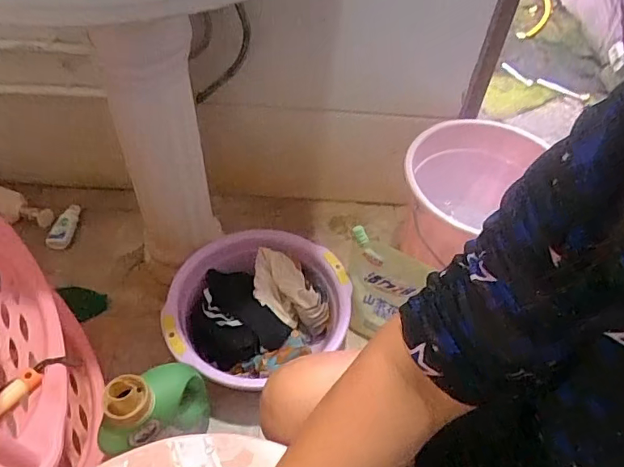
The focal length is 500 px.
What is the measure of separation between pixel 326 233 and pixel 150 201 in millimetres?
434

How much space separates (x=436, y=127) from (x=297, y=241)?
1.201ft

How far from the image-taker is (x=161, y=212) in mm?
988

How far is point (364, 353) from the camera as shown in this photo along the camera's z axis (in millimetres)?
391

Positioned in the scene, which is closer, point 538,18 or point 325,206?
point 325,206

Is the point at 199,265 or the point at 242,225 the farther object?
the point at 242,225

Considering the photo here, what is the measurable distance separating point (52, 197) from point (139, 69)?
73.3 centimetres

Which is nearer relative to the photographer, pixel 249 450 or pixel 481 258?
pixel 481 258

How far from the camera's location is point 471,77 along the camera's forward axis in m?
1.019

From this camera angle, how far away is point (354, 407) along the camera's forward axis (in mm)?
366

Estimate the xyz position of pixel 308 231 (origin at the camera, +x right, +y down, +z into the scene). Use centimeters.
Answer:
(-0.9, -0.5, 122.7)

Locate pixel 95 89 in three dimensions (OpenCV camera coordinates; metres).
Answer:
(-0.443, -0.296, 1.021)

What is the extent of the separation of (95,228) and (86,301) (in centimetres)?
19.4

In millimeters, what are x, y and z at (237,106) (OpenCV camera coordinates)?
(-155, -265, 1038)

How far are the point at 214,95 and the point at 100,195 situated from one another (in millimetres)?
418

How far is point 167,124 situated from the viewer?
85.8 centimetres

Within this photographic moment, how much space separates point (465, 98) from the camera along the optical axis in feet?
3.486

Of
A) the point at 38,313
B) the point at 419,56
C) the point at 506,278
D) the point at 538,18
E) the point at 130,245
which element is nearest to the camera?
the point at 506,278

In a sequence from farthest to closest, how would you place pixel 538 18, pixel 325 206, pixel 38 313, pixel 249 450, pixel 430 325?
1. pixel 538 18
2. pixel 325 206
3. pixel 38 313
4. pixel 249 450
5. pixel 430 325

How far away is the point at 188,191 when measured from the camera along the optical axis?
99.8 cm

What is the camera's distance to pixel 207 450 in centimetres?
43.8

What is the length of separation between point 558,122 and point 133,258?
1437mm

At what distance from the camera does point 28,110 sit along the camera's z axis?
105.4 cm
